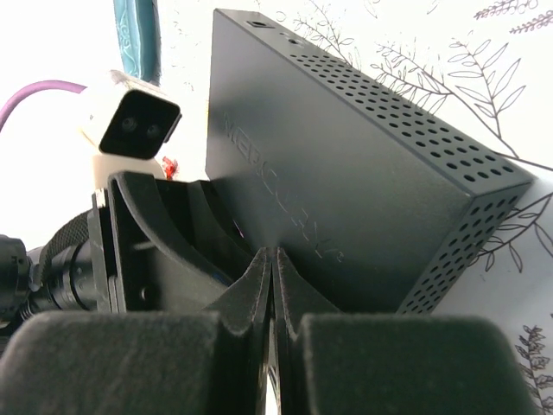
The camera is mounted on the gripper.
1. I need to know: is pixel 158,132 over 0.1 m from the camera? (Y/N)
Y
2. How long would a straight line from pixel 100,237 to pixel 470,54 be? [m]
0.174 m
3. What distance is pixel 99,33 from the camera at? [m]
0.549 m
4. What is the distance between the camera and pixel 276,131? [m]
0.138 m
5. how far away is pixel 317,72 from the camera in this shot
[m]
0.115 m
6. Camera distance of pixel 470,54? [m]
0.088 m
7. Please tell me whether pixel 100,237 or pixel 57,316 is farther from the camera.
Pixel 100,237
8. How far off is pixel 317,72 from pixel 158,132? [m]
0.132 m
